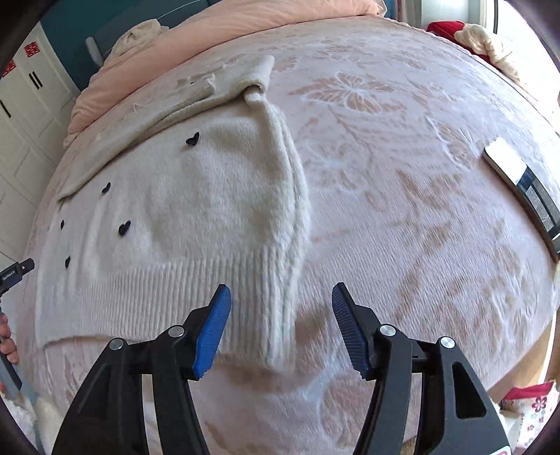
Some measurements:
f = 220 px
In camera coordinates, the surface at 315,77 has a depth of 26.9 cm.
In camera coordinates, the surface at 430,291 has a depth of 11.4 cm.
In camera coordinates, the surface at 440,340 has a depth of 6.1 cm.
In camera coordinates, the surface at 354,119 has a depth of 20.2 cm.
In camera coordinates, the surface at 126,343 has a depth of 6.2 cm.
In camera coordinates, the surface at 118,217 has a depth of 19.7 cm.
